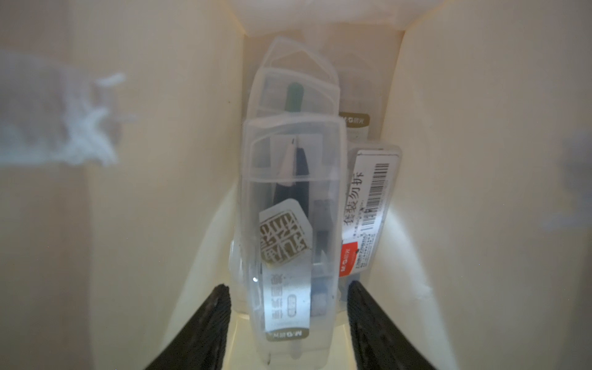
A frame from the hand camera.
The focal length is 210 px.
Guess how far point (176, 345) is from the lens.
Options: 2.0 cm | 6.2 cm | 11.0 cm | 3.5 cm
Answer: 6.2 cm
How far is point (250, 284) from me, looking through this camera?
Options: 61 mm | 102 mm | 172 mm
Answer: 102 mm
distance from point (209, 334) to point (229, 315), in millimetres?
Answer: 21 mm
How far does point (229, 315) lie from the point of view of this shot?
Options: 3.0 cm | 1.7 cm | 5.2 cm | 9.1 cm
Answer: 9.1 cm
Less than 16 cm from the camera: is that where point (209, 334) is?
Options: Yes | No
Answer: Yes
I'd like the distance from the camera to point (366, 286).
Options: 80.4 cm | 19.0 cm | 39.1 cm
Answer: 19.0 cm
